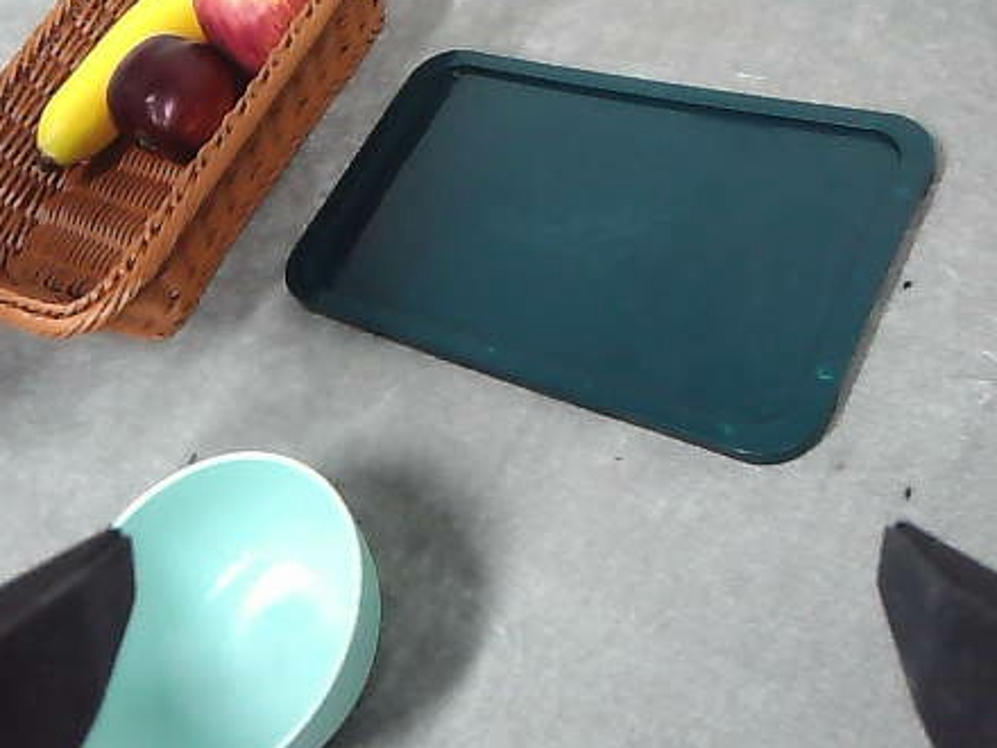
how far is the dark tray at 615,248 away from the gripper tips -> roughly 0.331 m
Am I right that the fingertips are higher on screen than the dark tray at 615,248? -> no
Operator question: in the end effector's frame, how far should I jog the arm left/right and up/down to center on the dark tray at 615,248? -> right: 0.047 m and down: 0.063 m
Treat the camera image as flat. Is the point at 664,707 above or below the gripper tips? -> below
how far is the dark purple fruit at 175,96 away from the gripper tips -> roughly 0.442 m
